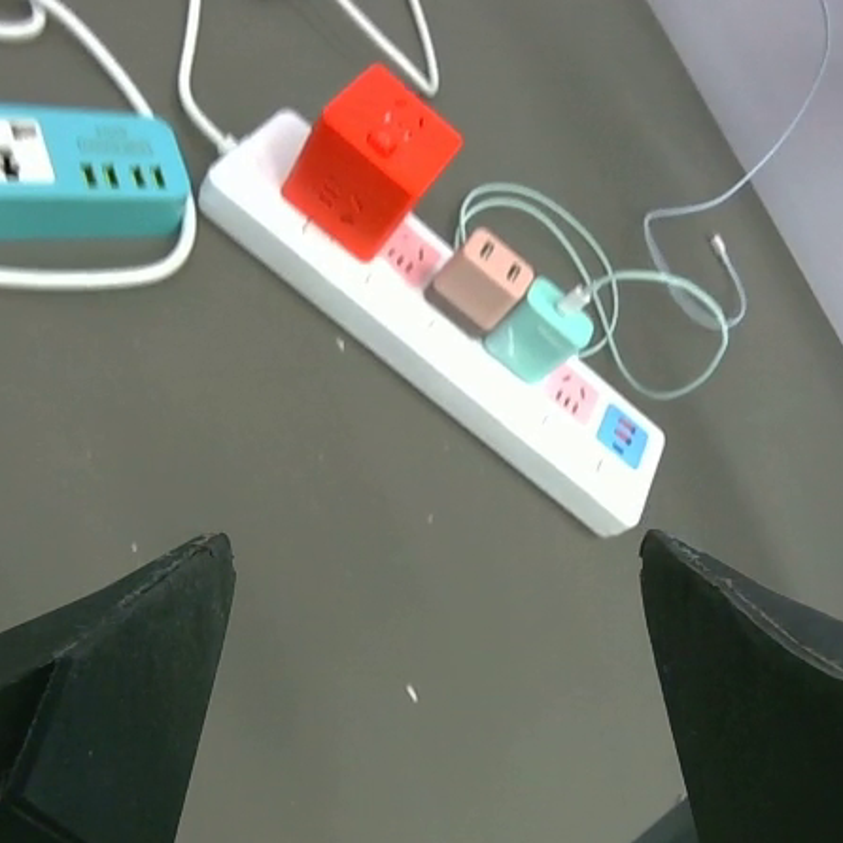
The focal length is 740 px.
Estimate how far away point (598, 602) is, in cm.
42.7
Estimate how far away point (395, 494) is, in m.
0.39
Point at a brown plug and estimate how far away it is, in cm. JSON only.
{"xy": [486, 280], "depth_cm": 37.8}
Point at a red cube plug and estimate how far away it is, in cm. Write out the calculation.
Pixel: (369, 157)
Opposite edges: (316, 224), (418, 97)
Apparent size = sqrt((418 - 316)^2 + (224 - 97)^2) = 163 px
True size: about 8.2 cm
Distance from the camera = focal length * true size / apparent size = 740 * 8.2 / 163 = 37.2 cm
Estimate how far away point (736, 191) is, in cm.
69.9
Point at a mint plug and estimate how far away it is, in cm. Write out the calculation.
Pixel: (533, 337)
Opposite edges: (511, 370), (564, 308)
Apparent size = sqrt((564 - 511)^2 + (370 - 308)^2) = 82 px
True size: about 4.5 cm
Distance from the camera = focal length * true size / apparent size = 740 * 4.5 / 82 = 40.6 cm
